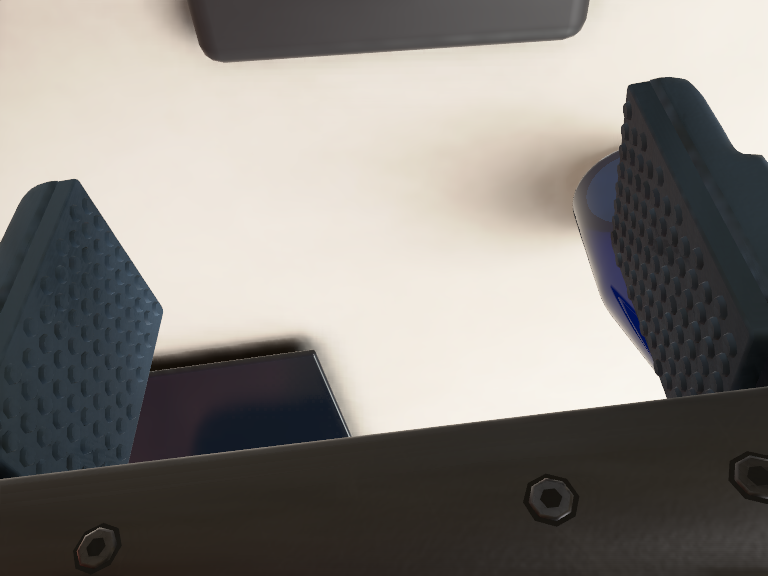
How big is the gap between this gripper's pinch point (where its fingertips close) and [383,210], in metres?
0.17

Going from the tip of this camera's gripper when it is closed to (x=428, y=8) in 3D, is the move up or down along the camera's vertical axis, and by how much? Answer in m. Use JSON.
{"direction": "up", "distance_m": 0.074}

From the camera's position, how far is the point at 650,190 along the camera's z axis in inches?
4.21

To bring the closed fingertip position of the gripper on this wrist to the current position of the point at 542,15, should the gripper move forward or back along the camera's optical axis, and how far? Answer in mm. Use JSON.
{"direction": "forward", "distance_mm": 89}

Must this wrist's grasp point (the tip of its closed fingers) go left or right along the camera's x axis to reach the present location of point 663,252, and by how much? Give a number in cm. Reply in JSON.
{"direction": "right", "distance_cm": 4.6}

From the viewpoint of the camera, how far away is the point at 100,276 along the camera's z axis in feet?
0.41

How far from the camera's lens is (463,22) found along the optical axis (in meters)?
0.22

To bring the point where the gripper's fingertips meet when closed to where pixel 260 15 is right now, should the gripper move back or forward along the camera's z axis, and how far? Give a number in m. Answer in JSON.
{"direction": "forward", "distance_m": 0.086}

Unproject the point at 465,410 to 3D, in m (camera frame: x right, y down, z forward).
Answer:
(0.051, 0.077, 0.432)

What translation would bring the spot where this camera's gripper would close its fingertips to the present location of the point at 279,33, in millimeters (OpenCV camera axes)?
(-29, -68, 90)

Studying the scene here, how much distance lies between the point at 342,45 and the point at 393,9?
2.1 centimetres

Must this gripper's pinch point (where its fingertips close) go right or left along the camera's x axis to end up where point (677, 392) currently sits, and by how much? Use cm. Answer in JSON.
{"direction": "right", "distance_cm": 5.0}

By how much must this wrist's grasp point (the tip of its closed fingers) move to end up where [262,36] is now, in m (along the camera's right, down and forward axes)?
(-0.035, -0.067, 0.091)

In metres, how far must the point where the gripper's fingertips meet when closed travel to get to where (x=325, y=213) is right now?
0.17

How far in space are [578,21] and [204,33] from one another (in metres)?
0.12

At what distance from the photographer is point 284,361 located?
1.193 ft

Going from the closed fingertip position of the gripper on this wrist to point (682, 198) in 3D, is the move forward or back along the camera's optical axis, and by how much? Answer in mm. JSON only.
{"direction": "back", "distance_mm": 38}

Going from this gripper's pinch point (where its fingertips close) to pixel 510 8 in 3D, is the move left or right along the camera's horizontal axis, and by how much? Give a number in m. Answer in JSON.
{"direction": "right", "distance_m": 0.044}

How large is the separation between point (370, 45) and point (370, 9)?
0.01m

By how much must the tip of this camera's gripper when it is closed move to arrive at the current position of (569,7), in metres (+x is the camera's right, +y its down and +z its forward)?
(0.063, -0.075, 0.087)
